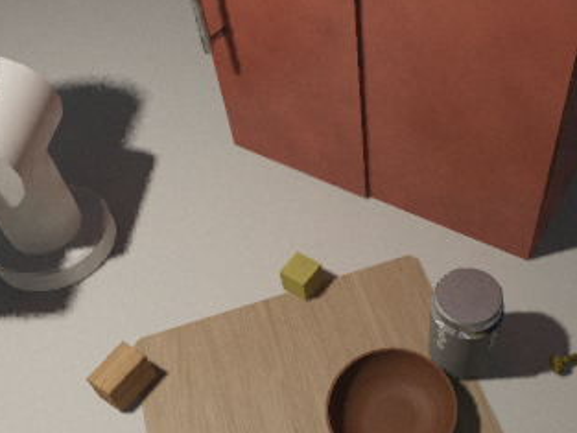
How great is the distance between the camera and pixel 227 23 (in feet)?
2.63

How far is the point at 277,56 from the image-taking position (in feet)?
2.60

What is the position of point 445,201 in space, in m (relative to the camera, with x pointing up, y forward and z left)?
(0.017, 0.814, -0.182)

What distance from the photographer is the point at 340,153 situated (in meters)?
0.85

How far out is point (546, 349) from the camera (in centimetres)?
73.0

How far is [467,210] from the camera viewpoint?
0.80 metres

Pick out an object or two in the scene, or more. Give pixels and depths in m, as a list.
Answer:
- block [301,275]: 0.790 m
- jar [465,323]: 0.641 m

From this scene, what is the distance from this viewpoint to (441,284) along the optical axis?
671mm

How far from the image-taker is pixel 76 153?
1002 millimetres

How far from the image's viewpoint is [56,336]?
823 mm
